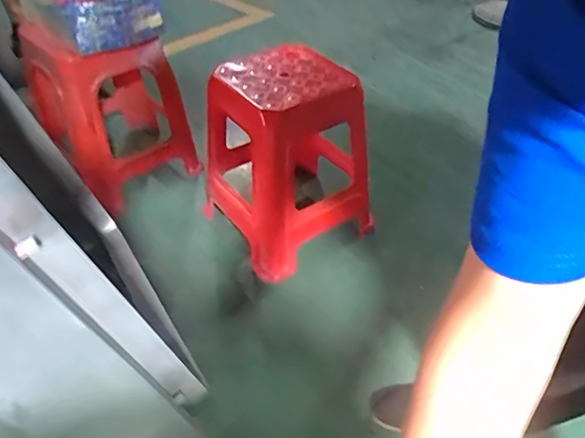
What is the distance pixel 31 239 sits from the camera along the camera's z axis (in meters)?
0.312

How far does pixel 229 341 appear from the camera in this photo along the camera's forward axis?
116.6 cm

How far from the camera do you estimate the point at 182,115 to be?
1.632 m

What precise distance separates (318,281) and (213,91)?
56.2 cm

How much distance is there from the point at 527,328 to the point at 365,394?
1.007 meters

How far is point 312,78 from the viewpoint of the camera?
122.3 centimetres

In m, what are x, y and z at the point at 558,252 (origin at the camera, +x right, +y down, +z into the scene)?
(0.129, 0.016, 0.243)

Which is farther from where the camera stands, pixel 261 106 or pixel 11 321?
pixel 261 106

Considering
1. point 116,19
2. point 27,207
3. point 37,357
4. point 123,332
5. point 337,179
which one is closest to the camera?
point 27,207

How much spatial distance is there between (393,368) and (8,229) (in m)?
1.090

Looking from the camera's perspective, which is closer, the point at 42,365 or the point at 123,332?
the point at 42,365

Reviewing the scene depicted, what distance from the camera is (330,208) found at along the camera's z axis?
131.6 centimetres

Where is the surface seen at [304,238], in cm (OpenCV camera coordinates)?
(3.2, 4.9, 130.7)

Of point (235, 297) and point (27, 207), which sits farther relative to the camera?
point (235, 297)

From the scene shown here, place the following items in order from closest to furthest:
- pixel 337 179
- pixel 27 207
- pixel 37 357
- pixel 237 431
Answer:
pixel 27 207
pixel 37 357
pixel 237 431
pixel 337 179

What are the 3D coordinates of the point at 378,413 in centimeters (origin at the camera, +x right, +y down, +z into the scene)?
(18.2, 41.0, 107.9)

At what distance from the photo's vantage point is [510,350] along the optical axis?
0.961 ft

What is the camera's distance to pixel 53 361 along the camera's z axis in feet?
1.176

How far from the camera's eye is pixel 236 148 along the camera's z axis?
4.949 ft

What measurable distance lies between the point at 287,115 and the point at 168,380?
2.594 ft

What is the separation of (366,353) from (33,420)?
37.42 inches

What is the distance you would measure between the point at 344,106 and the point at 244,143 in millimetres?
402

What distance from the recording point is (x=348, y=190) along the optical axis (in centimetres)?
132.7
